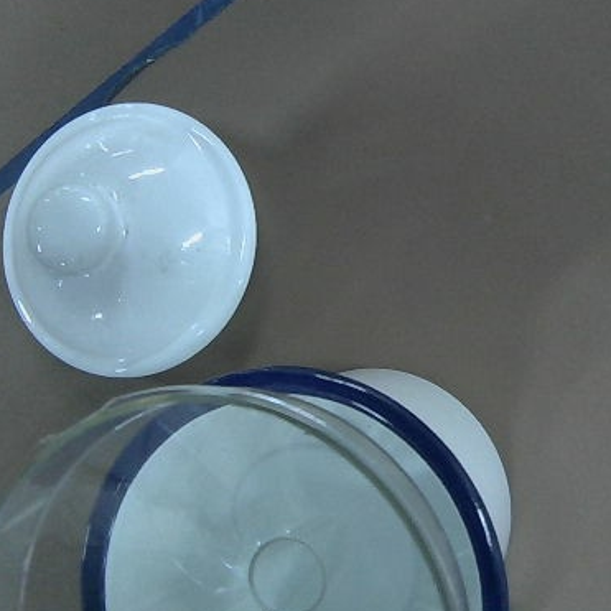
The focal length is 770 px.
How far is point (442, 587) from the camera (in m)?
0.175
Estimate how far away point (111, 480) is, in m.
0.209
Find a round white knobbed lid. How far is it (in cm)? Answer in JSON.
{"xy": [129, 234], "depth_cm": 27.6}
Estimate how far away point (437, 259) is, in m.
0.284
